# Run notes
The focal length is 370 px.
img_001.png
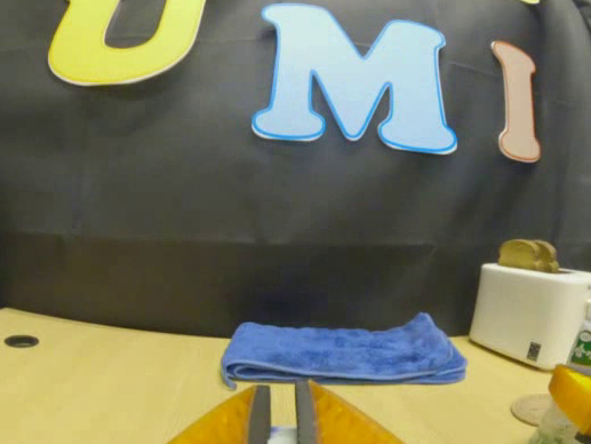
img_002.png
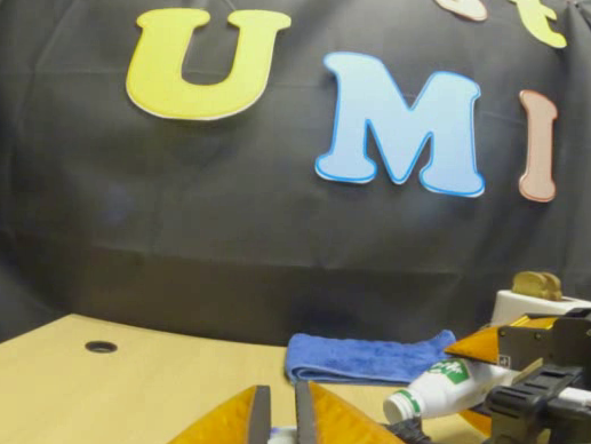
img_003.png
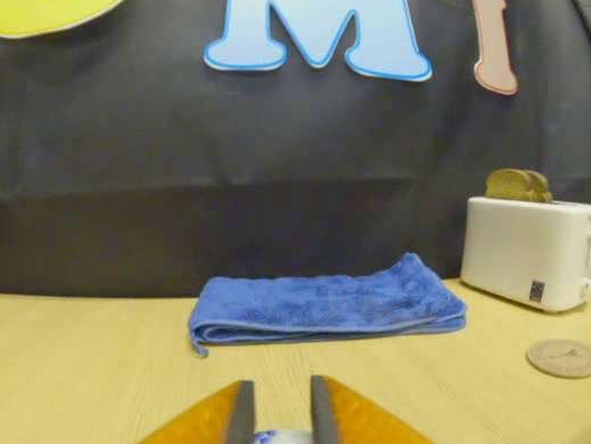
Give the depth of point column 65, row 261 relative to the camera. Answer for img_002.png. 0.637 m
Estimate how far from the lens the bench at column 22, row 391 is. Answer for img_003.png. 0.232 m
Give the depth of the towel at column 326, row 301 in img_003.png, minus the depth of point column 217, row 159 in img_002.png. -0.226 m
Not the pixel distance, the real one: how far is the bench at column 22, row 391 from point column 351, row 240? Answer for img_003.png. 0.495 m
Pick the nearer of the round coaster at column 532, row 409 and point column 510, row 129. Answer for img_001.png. the round coaster at column 532, row 409
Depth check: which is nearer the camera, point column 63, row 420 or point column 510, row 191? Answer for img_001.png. point column 63, row 420
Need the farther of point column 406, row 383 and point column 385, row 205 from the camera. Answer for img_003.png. point column 385, row 205
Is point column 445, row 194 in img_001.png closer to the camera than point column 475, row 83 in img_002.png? yes
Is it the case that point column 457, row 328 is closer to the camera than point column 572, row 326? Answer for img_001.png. no
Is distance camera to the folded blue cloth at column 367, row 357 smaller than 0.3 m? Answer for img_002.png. no
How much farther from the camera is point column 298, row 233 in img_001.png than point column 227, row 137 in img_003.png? 0.090 m
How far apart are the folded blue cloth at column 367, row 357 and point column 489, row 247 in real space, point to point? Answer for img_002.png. 0.390 m
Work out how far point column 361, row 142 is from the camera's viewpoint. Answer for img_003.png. 0.544 m
